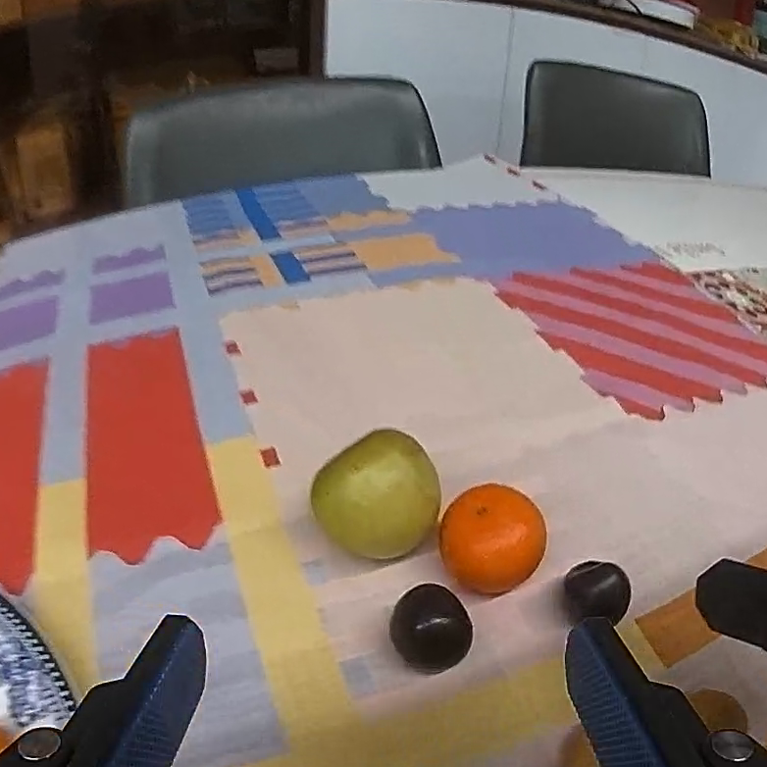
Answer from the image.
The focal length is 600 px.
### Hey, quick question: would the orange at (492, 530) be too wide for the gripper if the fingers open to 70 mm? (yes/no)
no

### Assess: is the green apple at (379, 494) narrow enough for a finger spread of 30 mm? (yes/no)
no

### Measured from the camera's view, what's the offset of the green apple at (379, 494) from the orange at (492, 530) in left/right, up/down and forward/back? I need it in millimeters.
left: 41, up: 13, back: 0

